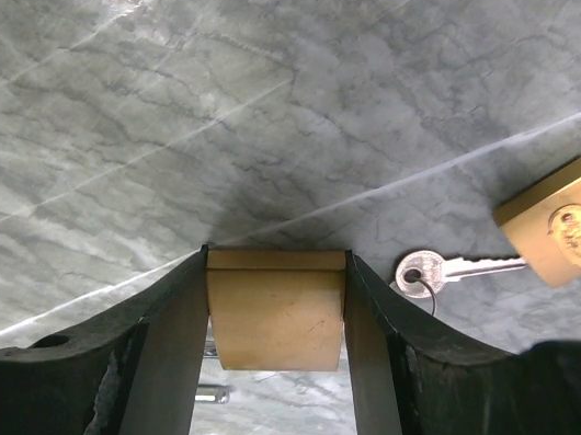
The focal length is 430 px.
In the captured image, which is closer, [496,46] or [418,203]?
[496,46]

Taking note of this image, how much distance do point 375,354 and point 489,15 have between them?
0.084 metres

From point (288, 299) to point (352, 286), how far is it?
2.8 cm

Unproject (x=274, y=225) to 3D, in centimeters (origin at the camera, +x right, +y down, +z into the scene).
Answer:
(-0.5, 0.2, 14.2)

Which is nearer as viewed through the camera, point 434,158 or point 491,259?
point 434,158

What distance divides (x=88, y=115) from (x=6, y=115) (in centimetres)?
2.4

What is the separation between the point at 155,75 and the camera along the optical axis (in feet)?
0.372

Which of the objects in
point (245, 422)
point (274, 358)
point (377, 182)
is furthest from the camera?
point (245, 422)

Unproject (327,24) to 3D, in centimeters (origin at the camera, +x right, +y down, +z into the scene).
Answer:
(0.9, -4.7, 10.5)

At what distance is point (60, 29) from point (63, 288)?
98 millimetres

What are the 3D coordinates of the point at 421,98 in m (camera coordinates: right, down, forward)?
(0.035, -0.032, 0.115)

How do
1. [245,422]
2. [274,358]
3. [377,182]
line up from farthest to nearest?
[245,422] > [274,358] > [377,182]

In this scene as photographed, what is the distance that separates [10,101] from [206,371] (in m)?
0.132

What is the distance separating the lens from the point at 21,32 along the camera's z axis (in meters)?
0.107

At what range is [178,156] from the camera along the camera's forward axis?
128 mm

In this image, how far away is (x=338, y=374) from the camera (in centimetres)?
19.1

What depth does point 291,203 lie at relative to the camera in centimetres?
13.7

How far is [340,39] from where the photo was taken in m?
0.107

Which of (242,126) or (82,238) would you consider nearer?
(242,126)

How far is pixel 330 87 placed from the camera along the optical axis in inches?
4.49

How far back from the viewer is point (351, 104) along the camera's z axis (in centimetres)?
11.7

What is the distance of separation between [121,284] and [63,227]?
3.0 cm

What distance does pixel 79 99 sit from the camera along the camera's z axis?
4.64 inches
